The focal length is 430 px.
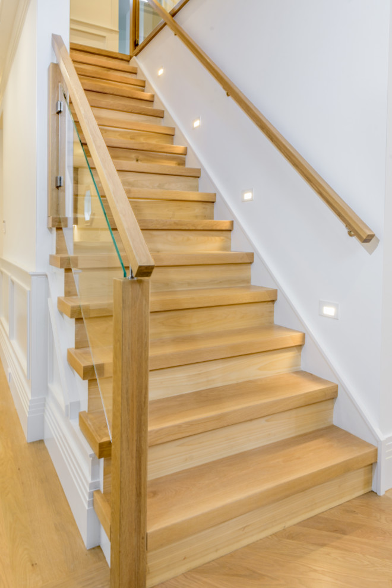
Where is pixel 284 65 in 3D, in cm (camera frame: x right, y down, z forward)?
(51, -132, 246)

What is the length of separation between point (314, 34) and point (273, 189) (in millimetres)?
812

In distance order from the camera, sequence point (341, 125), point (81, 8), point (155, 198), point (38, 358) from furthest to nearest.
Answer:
1. point (81, 8)
2. point (155, 198)
3. point (38, 358)
4. point (341, 125)

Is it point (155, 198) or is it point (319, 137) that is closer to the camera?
point (319, 137)

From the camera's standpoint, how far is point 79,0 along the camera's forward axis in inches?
228

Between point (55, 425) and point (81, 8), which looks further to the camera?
point (81, 8)

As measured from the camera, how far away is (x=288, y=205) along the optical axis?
2426 mm

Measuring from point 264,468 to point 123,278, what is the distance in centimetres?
98

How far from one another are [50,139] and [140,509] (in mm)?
1836

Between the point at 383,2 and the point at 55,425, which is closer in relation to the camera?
the point at 383,2

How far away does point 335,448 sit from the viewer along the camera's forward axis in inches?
72.7

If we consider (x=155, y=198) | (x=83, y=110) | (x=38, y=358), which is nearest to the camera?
(x=83, y=110)

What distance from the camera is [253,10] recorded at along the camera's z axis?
275cm

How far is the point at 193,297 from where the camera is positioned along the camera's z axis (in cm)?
220

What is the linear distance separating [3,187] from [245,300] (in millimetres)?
2751

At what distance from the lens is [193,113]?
3.50 meters

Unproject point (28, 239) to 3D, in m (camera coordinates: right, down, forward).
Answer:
(-1.01, -0.33, 2.58)

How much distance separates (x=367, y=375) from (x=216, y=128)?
210 cm

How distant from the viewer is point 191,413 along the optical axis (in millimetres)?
1705

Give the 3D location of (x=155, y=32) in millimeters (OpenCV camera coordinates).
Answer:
(-393, -2529, 4133)

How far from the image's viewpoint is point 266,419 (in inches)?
73.1

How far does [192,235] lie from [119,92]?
1.94 m

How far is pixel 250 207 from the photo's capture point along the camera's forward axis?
279 centimetres
